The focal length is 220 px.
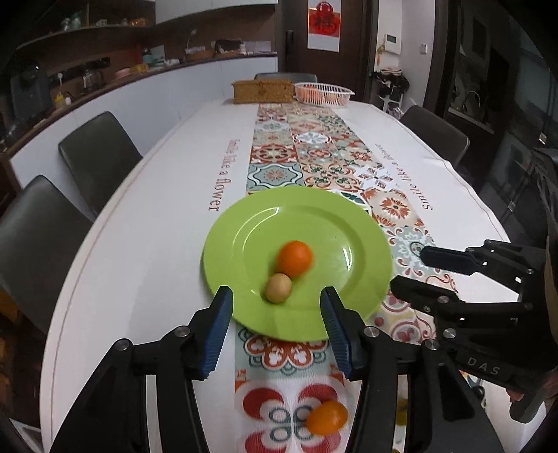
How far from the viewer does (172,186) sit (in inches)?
14.25

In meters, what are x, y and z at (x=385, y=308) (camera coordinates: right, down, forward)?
(0.120, 0.079, 0.205)

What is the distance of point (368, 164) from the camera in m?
0.416

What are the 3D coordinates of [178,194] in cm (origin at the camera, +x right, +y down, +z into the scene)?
(-17.3, -7.3, 34.3)

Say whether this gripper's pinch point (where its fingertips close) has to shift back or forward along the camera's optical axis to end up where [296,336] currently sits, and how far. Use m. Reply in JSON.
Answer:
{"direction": "forward", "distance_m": 0.043}

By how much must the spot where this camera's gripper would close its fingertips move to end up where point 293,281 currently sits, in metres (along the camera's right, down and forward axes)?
(0.018, 0.013, 0.096)

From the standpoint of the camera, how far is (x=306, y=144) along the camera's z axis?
1.541ft

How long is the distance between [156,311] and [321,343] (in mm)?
180

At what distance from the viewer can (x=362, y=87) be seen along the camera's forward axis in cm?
173.5

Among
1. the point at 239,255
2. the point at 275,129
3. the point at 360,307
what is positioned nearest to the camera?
the point at 360,307

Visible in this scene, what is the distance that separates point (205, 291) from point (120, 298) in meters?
0.118

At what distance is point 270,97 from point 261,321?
0.876 m

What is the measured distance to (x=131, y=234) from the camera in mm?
280

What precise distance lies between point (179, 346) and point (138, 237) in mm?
273

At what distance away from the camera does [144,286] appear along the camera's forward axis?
0.223 m

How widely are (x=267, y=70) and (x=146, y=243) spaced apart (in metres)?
1.767

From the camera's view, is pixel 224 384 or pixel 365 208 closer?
pixel 224 384

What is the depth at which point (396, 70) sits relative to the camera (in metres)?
1.333

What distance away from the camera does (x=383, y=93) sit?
152.0 cm

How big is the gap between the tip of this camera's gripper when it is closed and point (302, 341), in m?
0.071

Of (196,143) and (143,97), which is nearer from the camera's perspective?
(196,143)

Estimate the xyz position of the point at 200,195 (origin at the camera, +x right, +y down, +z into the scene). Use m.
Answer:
(-0.128, -0.069, 0.338)

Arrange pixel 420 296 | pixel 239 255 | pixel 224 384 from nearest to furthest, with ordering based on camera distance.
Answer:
pixel 420 296, pixel 224 384, pixel 239 255

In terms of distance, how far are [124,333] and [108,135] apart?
3.103ft

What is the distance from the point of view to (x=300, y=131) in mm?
530

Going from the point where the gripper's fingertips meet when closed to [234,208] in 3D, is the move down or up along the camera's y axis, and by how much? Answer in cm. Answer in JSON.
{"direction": "up", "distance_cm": 7.2}

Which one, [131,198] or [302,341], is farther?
[131,198]
